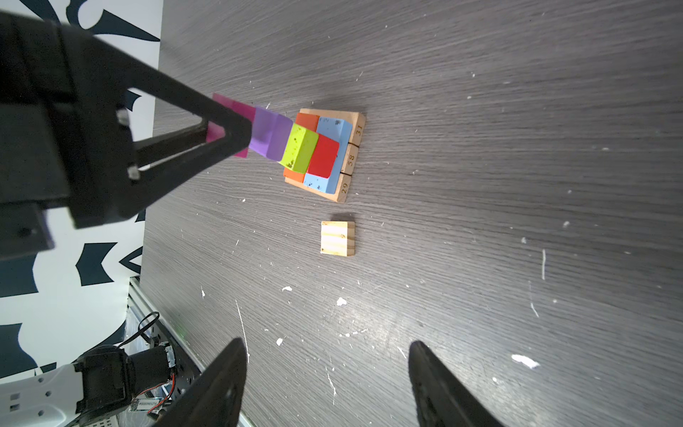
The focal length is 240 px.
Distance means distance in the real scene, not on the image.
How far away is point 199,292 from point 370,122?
0.373 m

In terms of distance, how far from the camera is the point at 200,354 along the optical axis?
394 mm

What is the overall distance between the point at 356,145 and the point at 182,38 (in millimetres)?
499

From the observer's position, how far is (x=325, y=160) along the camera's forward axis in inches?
7.71

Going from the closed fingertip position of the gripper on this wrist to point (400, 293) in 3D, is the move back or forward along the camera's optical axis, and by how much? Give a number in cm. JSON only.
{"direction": "forward", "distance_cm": 10.1}

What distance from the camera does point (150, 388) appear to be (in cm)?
40.6

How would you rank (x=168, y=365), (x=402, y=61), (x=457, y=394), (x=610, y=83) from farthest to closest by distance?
(x=168, y=365) → (x=402, y=61) → (x=610, y=83) → (x=457, y=394)

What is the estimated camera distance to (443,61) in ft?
0.596

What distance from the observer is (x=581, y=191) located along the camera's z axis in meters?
0.135

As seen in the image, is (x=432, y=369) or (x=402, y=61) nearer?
(x=432, y=369)

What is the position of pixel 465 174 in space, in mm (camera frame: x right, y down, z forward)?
(98, -27, 170)

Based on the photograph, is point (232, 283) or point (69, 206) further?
point (232, 283)

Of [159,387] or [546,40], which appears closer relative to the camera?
[546,40]

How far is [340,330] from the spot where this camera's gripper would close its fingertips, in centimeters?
14.6

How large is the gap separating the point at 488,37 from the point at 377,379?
0.258 metres

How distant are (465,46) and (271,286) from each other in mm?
285

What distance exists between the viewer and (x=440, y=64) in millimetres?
183

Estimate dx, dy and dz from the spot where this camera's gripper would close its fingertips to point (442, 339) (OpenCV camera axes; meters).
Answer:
(0.085, 0.035, 0.081)

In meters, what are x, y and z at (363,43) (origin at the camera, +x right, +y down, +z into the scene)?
(0.033, -0.151, 0.226)

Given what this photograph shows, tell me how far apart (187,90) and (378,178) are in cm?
15.0

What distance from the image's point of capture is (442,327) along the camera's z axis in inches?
6.90

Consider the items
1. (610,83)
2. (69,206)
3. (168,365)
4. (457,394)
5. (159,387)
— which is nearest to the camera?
(457,394)

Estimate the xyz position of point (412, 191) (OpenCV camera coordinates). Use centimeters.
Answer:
(6.8, -1.7, 19.3)

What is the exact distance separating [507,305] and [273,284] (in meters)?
0.229

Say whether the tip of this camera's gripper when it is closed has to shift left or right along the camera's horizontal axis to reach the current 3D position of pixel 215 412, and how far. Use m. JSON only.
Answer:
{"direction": "left", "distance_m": 0.032}

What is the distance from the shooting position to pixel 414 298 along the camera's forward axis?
18.9cm

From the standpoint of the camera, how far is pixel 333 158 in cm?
20.2
